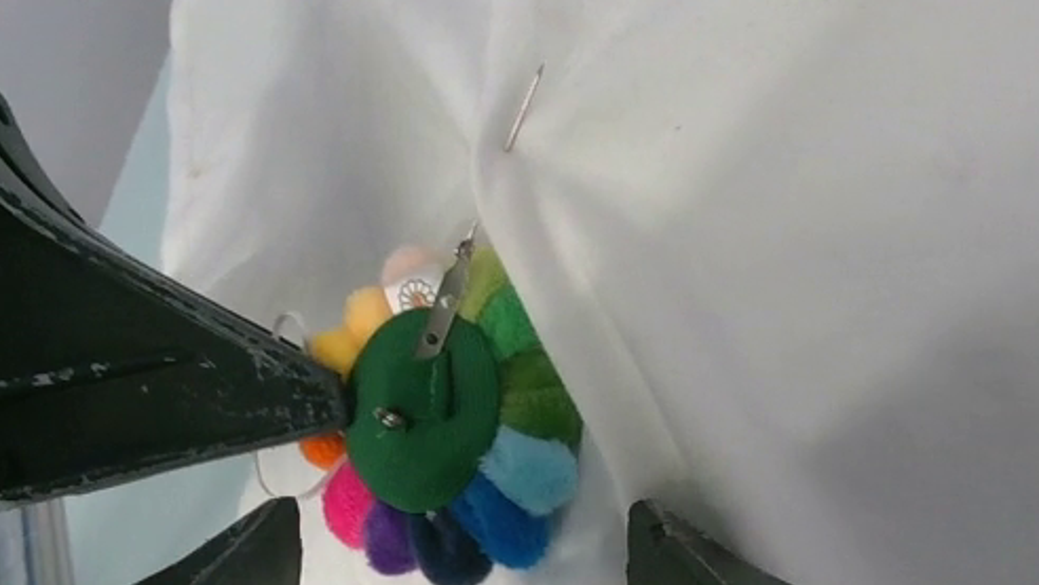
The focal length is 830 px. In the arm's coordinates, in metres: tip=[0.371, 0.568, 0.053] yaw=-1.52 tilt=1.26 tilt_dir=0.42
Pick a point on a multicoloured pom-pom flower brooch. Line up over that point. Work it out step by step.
Multicoloured pom-pom flower brooch: pixel (452, 465)
Going straight down, the gripper lands at: (511, 514)
Error right in the picture ≈ -0.010 m
Error up in the picture ≈ 0.009 m
Picture right, in the arm's axes = (cos(yaw), sin(yaw)) = (cos(-1.52), sin(-1.52)) = (0.051, -0.999)
Picture up, in the arm's axes = (-sin(yaw), cos(yaw)) = (0.999, 0.051)
Move = error right × picture right + error up × picture up = -0.010 × (0.051, -0.999) + 0.009 × (0.999, 0.051) = (0.008, 0.010) m
Target = tip + move = (0.371, 0.568) + (0.008, 0.010) = (0.379, 0.578) m
Length of the move = √(0.008² + 0.010²) = 0.013 m
Lined up already (within 0.02 m)? 0.013 < 0.02, so yes
